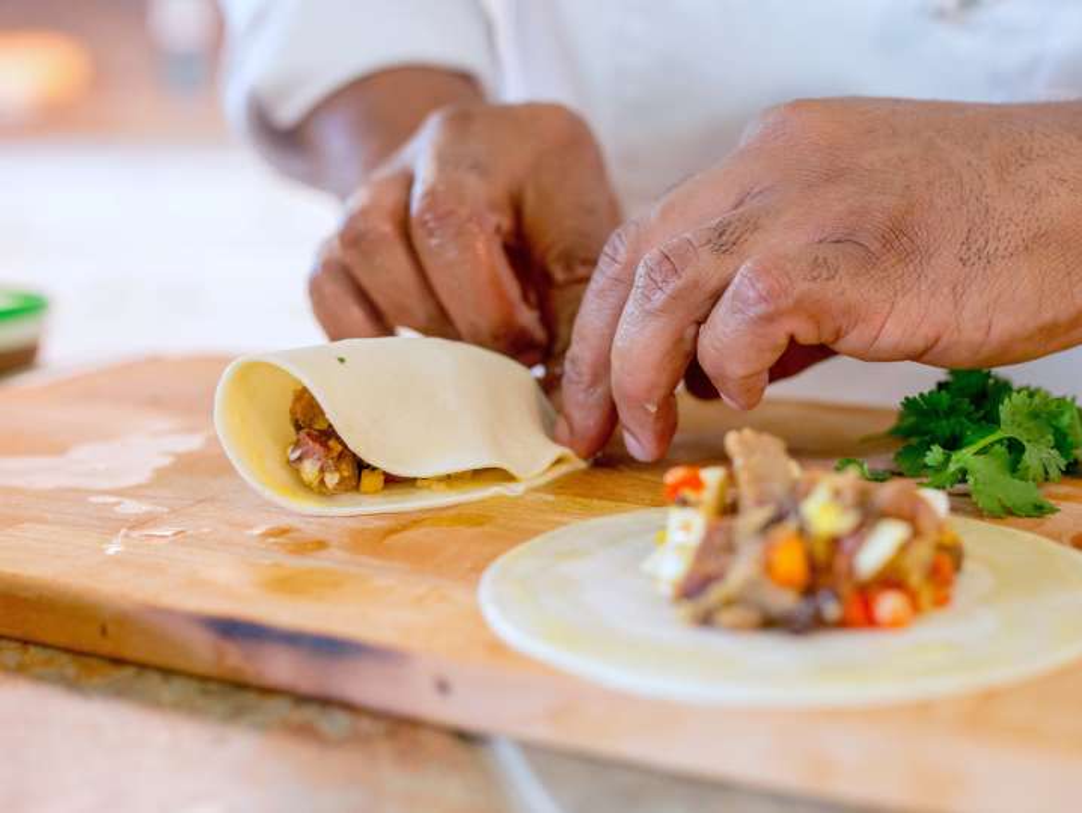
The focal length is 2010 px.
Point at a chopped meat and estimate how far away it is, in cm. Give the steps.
Location: (803, 545)
Edges: (665, 533), (960, 560)
Size in the image = √((960 - 665)² + (560 - 533)²) = 296 px
Actual size ≈ 7.1 cm
Depth = focal length · actual size / size in the image = 2010 · 7.1 / 296 = 48.2 cm
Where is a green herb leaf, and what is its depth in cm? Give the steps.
Location: (1002, 486)
Edges: (968, 460), (1045, 515)
Size in the image = √((1045 - 968)² + (515 - 460)²) = 95 px
Actual size ≈ 2.7 cm
Depth = focal length · actual size / size in the image = 2010 · 2.7 / 95 = 57.1 cm
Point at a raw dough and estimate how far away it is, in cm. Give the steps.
Location: (392, 420)
Edges: (214, 411), (582, 462)
Size in the image = √((582 - 214)² + (462 - 411)²) = 372 px
Actual size ≈ 11.4 cm
Depth = focal length · actual size / size in the image = 2010 · 11.4 / 372 = 61.6 cm
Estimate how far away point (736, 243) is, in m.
0.571
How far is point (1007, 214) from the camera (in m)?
0.572
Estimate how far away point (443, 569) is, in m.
0.529
